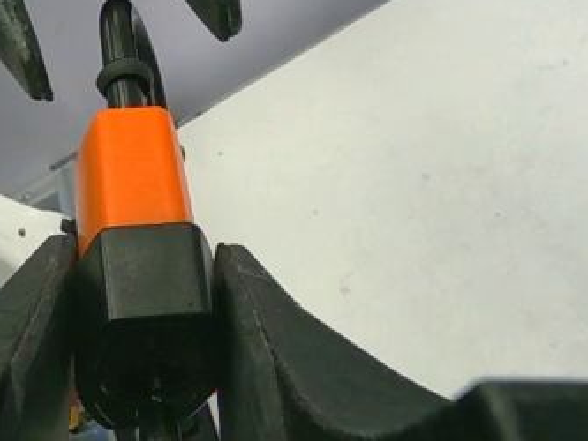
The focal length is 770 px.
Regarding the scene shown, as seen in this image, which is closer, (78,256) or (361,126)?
(78,256)

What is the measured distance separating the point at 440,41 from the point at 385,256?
24.2 cm

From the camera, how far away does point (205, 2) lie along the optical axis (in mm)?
174

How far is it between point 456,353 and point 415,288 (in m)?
0.062

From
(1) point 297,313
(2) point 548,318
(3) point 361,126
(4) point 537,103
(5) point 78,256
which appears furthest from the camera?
(3) point 361,126

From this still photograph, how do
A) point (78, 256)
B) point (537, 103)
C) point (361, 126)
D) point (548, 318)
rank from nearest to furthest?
point (78, 256)
point (548, 318)
point (537, 103)
point (361, 126)

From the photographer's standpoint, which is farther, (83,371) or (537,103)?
(537,103)

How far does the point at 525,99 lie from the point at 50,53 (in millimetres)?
459

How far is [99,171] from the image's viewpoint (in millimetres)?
120

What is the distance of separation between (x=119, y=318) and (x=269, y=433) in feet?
0.141

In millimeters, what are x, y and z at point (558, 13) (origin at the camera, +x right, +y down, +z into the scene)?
(234, -188, 723)

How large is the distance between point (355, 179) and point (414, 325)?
0.156 meters

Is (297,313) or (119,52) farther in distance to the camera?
(119,52)

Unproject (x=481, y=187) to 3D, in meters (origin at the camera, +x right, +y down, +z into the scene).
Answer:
(0.147, -0.028, 0.650)

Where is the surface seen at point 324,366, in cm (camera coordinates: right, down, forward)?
(0.3, 1.6, 8.8)

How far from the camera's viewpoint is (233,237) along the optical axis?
0.716 m

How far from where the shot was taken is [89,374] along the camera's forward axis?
114mm

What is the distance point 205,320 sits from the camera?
11.1cm

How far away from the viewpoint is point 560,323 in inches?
22.22

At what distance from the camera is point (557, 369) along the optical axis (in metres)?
0.549

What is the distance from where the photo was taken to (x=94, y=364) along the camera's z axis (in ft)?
0.368

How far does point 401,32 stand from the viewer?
2.584 ft
